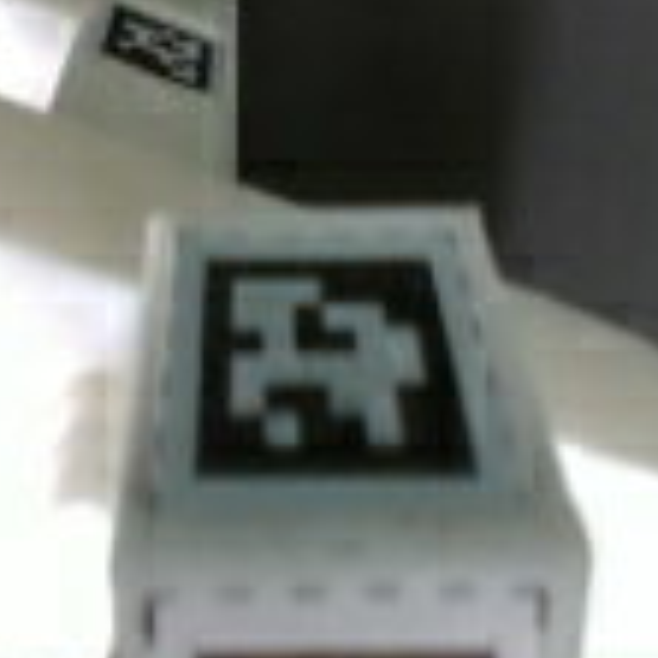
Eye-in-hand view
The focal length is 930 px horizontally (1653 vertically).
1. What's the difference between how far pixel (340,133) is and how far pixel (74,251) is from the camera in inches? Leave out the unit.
3.8
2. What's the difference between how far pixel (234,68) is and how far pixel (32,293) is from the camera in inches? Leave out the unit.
2.5
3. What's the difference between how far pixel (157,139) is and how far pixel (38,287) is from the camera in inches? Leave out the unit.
1.2
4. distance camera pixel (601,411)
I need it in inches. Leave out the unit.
5.6
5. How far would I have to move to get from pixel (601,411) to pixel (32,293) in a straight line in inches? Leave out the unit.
3.2
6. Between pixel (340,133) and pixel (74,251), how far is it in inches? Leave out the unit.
4.2
